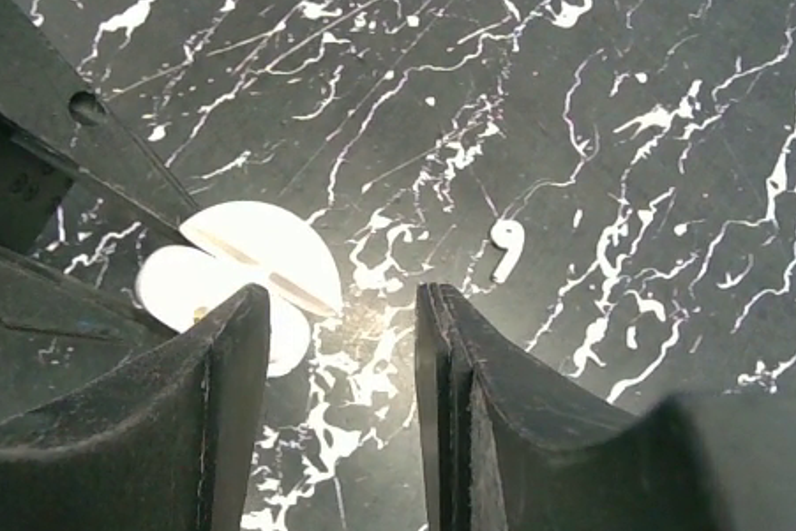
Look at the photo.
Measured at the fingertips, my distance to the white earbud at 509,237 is 229 millimeters.
